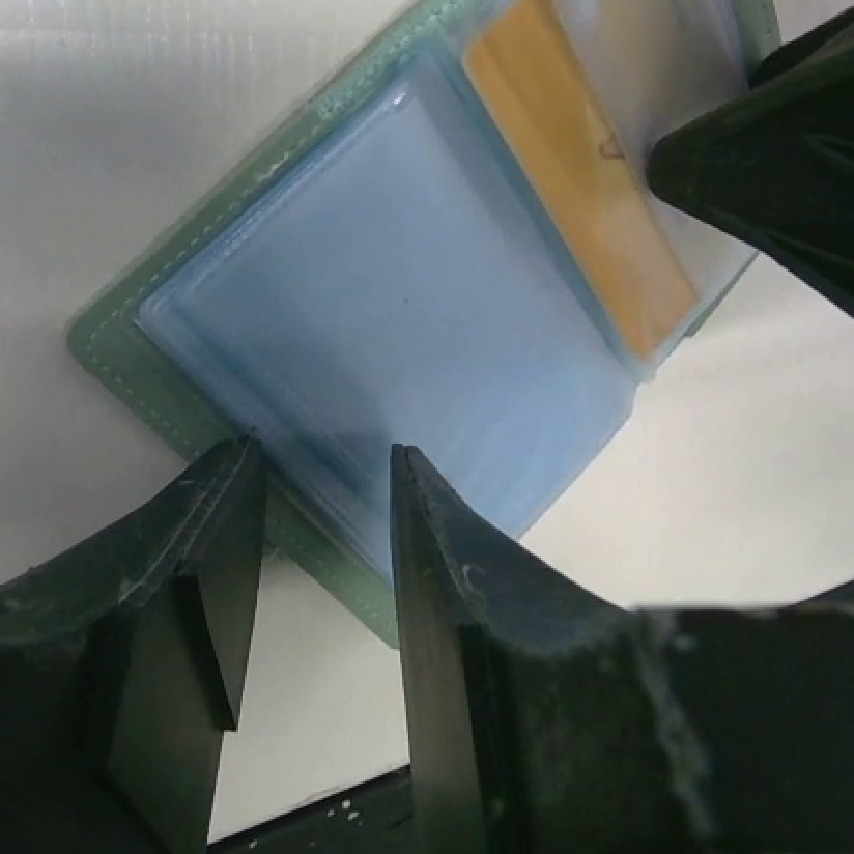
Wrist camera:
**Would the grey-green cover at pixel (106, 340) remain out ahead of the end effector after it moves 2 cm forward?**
Nope.

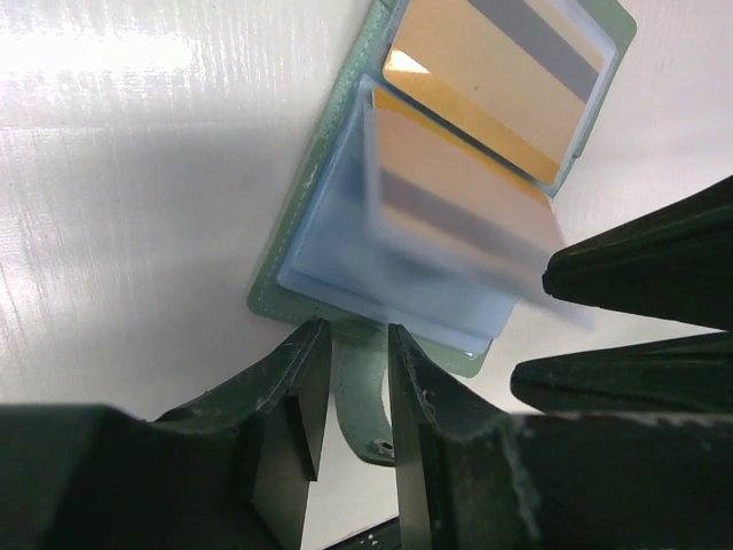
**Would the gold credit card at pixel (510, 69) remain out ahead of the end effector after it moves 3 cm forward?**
Yep.

